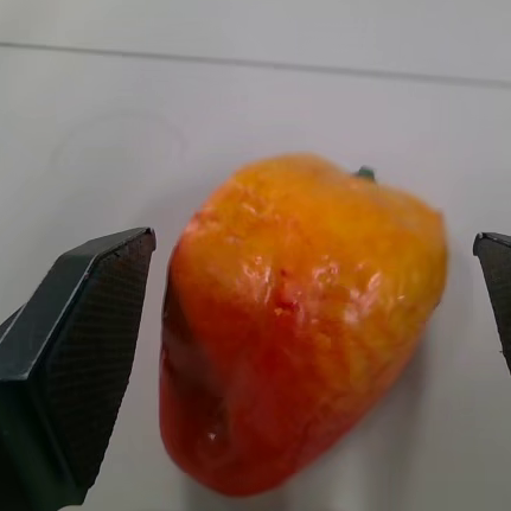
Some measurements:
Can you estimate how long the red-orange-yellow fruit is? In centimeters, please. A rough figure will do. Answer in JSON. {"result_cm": 7}
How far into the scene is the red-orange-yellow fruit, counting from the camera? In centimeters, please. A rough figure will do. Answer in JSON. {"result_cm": 8}
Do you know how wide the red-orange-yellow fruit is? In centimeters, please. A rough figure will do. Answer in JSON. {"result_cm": 5}
